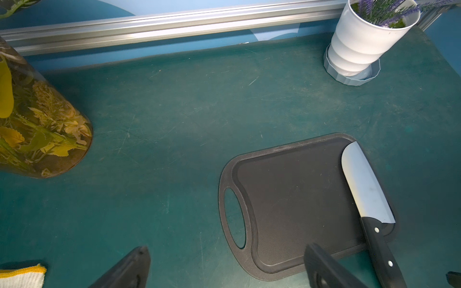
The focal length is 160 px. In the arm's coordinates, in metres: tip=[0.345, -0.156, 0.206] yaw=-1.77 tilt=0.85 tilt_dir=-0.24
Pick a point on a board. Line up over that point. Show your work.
Board: at (294, 199)
Where the gripper would land: (222, 229)
Offset right in the image ≈ 0.128 m
Offset up in the image ≈ 0.046 m
Image right, in the arm's axes = (cos(yaw), sin(yaw)) = (cos(-1.77), sin(-1.77)) = (-0.198, -0.980)
Image up, in the arm's axes = (-sin(yaw), cos(yaw)) = (0.980, -0.198)
Move = offset right × image right + offset up × image up = 0.128 × (-0.198, -0.980) + 0.046 × (0.980, -0.198) = (0.020, -0.135) m
New position = tip + move = (0.345, -0.156) + (0.020, -0.135) = (0.365, -0.291) m
Distance to move = √(0.020² + (-0.135)²) = 0.136 m
Lined up before moving (within 0.02 m)? 0.136 ≥ 0.02, so no
